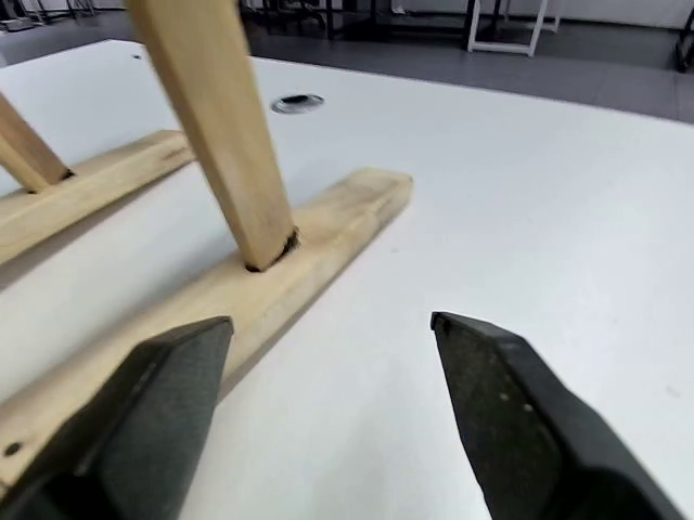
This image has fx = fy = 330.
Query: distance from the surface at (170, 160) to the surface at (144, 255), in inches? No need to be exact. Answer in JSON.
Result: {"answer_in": 4}
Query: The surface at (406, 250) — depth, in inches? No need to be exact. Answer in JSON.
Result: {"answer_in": 8}
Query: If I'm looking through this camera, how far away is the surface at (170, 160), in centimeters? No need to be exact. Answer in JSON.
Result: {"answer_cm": 26}
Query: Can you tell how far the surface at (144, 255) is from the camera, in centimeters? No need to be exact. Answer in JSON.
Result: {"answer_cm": 20}
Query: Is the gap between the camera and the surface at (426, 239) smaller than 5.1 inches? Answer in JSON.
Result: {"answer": false}
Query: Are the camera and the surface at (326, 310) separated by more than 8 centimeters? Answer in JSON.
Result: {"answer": true}
